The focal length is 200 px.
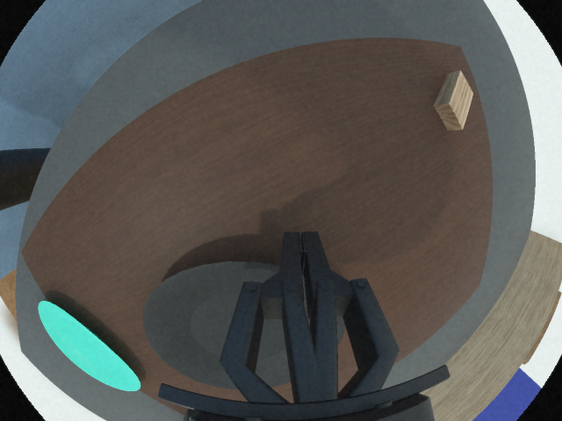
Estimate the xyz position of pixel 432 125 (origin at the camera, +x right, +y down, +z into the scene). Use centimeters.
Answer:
(13.6, -7.6, 12.8)

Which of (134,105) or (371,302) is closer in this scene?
(371,302)

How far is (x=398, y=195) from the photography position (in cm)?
13.6

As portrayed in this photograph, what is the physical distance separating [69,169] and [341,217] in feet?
0.69

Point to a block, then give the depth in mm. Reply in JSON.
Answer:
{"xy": [454, 101], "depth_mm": 106}

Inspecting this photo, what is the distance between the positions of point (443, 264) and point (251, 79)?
0.885ft

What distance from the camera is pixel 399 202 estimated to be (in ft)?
0.45

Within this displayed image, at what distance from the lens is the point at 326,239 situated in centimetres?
13.3

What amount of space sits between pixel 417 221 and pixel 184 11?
0.25 meters

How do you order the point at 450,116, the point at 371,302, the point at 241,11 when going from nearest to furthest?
the point at 371,302
the point at 241,11
the point at 450,116

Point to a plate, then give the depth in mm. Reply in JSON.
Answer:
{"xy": [204, 321], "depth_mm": 128}

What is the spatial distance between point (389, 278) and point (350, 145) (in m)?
0.12

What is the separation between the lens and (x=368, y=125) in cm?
11.9

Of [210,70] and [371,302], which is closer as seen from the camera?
[371,302]

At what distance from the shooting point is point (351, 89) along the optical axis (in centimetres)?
11.1

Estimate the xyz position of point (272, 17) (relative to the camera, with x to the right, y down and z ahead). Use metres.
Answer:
(-0.006, -0.134, 0.089)

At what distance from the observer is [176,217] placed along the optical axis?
0.364 ft

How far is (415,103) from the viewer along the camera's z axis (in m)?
0.12

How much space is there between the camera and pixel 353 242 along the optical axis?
138 mm
